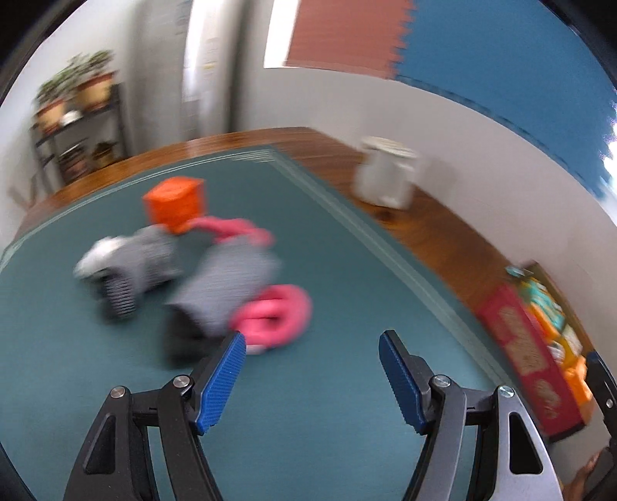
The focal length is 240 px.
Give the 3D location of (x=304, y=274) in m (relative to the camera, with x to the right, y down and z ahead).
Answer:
(-0.007, 0.005, 0.253)

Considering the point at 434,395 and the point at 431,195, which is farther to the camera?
the point at 431,195

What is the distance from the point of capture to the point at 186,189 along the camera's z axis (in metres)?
0.252

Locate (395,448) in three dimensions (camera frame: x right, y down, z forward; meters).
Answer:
(0.067, 0.141, 0.141)

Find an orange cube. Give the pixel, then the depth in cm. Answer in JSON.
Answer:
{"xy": [176, 204], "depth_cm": 23.9}

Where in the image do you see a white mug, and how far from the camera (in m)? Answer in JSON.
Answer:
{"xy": [386, 174], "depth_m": 0.338}

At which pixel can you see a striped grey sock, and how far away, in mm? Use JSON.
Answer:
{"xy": [131, 262], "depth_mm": 170}

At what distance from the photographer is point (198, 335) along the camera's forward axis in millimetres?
157

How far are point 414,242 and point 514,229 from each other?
0.238 meters

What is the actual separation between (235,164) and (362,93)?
40.1cm

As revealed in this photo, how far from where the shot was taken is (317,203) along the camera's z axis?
355 mm

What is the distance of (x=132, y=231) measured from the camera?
10.36 inches

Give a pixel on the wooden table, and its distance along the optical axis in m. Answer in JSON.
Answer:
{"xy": [436, 231], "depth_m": 0.362}

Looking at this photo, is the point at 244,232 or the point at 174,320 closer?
the point at 174,320

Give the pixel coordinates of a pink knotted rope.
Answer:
[274, 316]

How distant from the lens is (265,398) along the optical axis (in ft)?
0.530

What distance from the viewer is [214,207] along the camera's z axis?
0.317 metres

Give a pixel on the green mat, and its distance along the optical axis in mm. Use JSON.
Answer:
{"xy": [328, 385], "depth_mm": 176}

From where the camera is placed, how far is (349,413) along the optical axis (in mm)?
161

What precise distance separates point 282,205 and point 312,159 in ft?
0.719

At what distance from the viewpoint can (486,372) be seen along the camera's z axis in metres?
0.190

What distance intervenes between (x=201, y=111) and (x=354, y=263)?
1.211 m
